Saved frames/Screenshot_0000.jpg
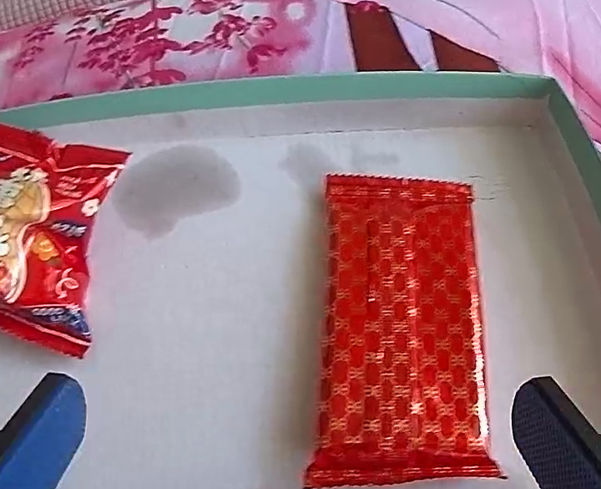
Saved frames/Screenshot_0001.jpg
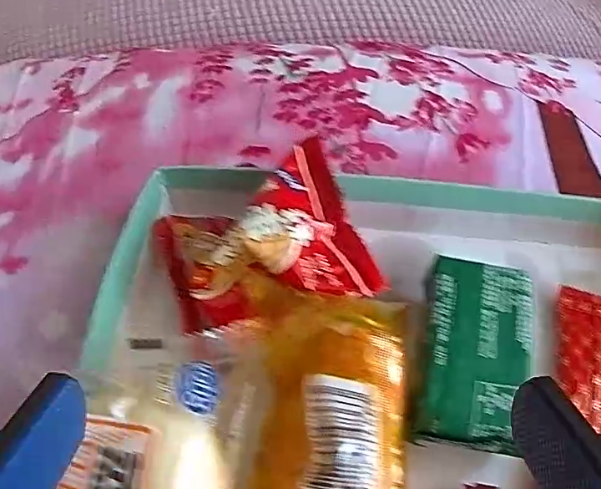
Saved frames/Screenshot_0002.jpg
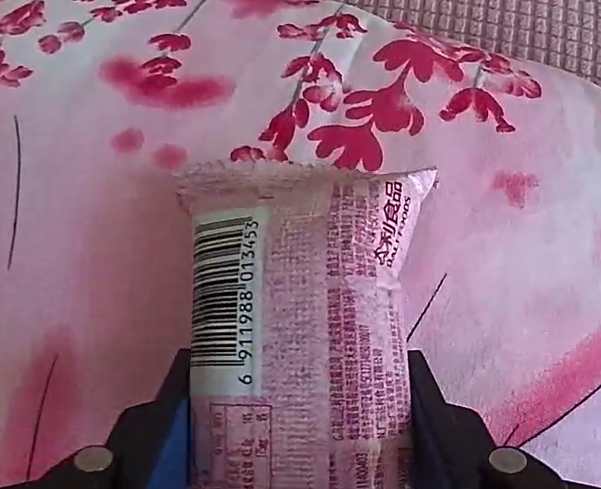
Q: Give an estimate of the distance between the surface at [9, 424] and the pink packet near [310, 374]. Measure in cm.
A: It comes to 8.7 centimeters.
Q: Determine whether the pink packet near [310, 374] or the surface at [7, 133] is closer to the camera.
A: The pink packet near [310, 374] sits closer.
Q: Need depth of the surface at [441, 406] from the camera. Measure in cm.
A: Approximately 9.3 centimeters.
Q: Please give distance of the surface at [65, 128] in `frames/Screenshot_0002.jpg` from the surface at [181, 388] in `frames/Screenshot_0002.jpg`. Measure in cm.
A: Just about 10.5 centimeters.
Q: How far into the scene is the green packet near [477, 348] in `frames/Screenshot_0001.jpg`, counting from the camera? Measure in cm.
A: 17.4 centimeters from the camera.
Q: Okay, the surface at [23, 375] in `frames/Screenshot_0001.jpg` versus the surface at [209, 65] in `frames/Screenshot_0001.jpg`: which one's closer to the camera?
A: The surface at [23, 375] in `frames/Screenshot_0001.jpg` is closer.
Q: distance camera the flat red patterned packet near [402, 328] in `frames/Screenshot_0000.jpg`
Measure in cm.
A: Its depth is about 16.4 centimeters.
